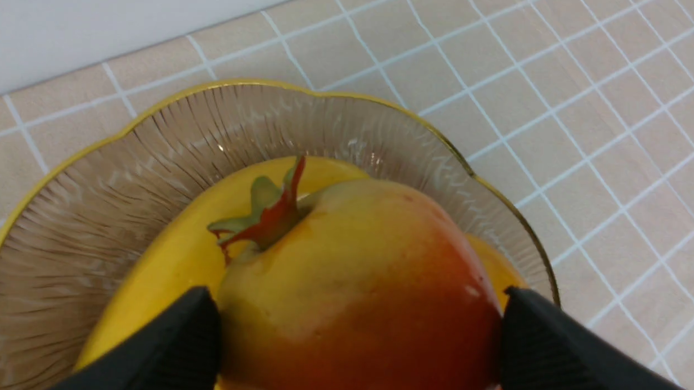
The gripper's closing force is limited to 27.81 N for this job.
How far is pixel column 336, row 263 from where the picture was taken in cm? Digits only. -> 10.1
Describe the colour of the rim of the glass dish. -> The rim of the glass dish is gold.
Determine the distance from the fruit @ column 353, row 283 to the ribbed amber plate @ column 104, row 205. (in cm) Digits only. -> 15.3
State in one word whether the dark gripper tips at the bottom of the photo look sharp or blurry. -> Blurry
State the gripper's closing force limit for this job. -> The closing force limit is 27.81 N.
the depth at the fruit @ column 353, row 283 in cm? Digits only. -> 9.9
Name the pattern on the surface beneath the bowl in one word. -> Grid
